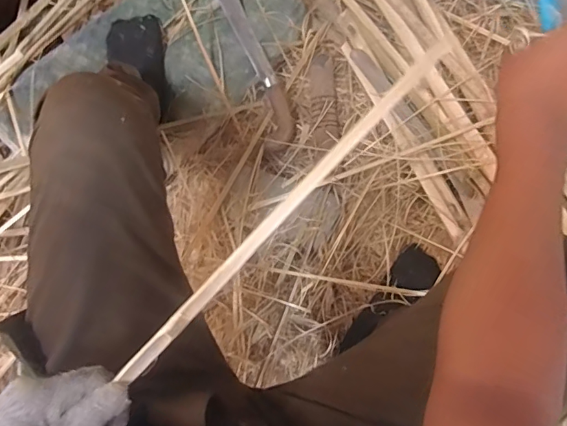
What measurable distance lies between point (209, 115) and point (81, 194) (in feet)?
1.563

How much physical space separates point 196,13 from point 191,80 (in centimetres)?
16.7

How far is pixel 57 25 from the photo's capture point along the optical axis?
3.120 feet

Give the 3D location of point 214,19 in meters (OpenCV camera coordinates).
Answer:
(-0.137, -0.383, 0.916)

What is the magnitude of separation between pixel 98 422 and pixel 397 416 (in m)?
0.238

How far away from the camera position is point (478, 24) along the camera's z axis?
87.0cm

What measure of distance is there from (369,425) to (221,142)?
0.636m

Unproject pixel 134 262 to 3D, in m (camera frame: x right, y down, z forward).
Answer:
(-0.142, 0.047, 0.441)

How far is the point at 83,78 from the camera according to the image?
46.0 centimetres

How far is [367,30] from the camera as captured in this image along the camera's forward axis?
88.9 centimetres

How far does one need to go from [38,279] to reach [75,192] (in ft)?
0.303

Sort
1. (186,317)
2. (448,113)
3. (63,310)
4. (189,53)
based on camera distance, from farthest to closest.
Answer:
(189,53) → (448,113) → (63,310) → (186,317)

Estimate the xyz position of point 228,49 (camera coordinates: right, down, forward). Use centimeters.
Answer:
(-10.5, -31.2, 88.3)

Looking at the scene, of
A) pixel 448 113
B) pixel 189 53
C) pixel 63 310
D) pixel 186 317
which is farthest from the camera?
pixel 189 53

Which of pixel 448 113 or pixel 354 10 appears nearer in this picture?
pixel 448 113

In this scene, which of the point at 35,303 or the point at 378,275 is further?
the point at 378,275

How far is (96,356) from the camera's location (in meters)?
0.424

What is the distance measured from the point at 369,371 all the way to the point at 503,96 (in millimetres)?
271

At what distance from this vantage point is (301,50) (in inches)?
36.96

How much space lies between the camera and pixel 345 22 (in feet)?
3.059

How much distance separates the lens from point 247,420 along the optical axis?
0.392 m

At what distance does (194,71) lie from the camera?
0.871m

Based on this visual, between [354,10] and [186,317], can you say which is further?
[354,10]
